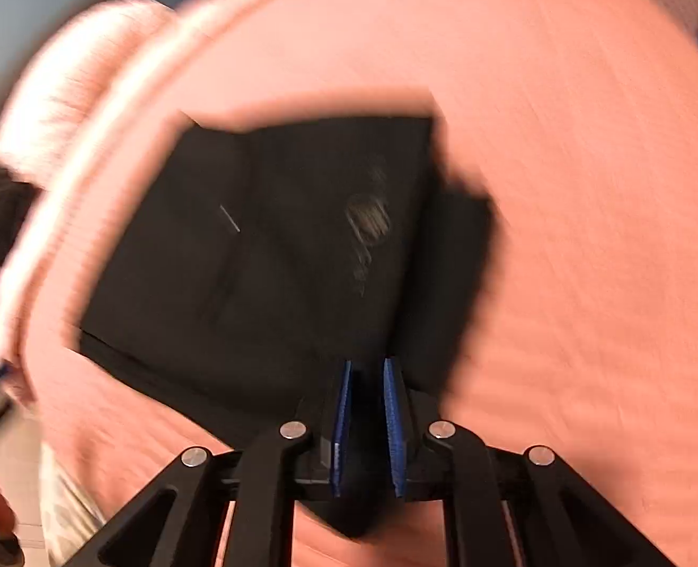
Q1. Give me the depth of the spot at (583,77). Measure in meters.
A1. Somewhere near 0.239 meters.

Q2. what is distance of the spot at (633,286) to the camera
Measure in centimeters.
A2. Somewhere near 15.5 centimeters.

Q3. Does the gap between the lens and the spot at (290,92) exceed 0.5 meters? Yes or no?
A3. No.

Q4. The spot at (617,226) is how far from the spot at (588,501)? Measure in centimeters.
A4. That's roughly 20.7 centimeters.

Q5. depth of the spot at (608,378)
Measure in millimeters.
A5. It's about 142 millimeters away.

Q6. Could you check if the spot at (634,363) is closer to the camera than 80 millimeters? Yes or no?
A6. No.

